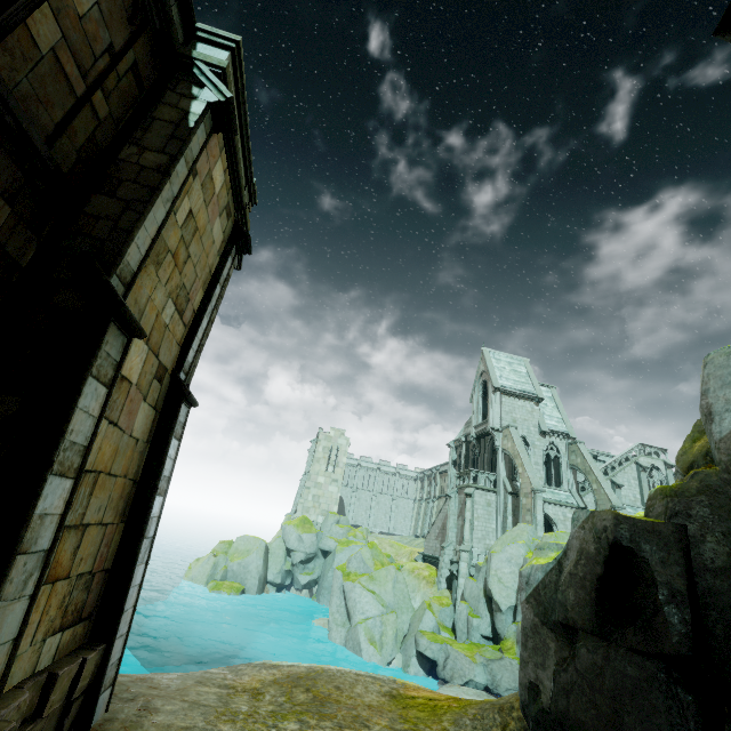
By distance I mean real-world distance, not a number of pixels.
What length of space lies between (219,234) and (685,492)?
1173cm

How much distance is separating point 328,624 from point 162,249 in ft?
116

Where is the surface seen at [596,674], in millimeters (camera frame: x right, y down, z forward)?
(4383, 5854, 6926)

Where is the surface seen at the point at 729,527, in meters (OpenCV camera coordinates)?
(6.50, 2.89, 6.53)

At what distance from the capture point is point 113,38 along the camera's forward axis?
18.8 feet

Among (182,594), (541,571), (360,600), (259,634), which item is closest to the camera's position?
(541,571)

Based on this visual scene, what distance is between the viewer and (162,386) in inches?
308

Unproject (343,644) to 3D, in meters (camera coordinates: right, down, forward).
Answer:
(-1.72, 21.54, 28.19)

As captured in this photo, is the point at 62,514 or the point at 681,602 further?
the point at 681,602

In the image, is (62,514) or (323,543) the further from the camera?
(323,543)

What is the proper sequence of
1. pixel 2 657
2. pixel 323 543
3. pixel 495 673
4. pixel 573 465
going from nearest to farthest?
pixel 2 657, pixel 495 673, pixel 573 465, pixel 323 543

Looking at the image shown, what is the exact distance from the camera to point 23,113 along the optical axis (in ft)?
14.3

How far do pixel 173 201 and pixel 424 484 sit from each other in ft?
209

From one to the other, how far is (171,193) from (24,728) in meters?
7.78

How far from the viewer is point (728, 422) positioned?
7.12m

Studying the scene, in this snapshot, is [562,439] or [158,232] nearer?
[158,232]

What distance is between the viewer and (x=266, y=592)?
139 ft

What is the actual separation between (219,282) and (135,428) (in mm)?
4463

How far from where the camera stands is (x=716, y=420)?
7328 mm

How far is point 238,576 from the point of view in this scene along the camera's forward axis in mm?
40969

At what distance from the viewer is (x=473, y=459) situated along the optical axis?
40.0 meters

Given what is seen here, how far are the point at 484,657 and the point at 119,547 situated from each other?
22.7 metres

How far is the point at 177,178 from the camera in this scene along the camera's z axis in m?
6.27
